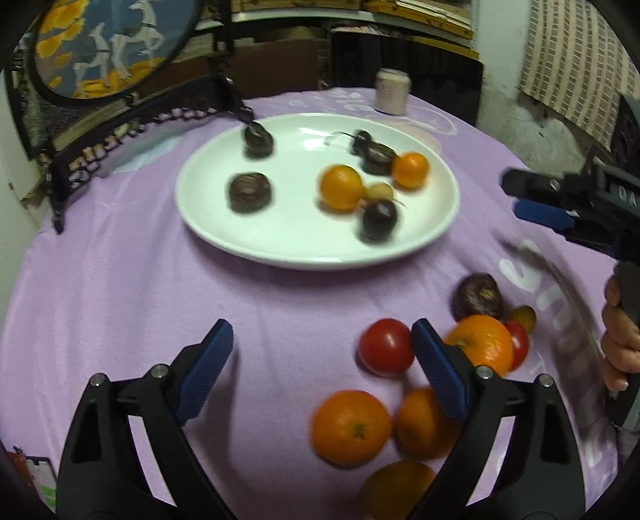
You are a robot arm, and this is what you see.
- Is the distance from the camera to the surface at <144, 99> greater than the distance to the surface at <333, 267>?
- yes
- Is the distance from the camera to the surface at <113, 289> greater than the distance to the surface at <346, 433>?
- yes
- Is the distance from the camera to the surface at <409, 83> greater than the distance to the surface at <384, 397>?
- yes
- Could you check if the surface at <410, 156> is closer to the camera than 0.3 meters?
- yes
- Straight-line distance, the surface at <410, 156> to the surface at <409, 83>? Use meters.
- 0.296 meters
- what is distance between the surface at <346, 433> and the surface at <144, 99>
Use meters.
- 0.479 meters
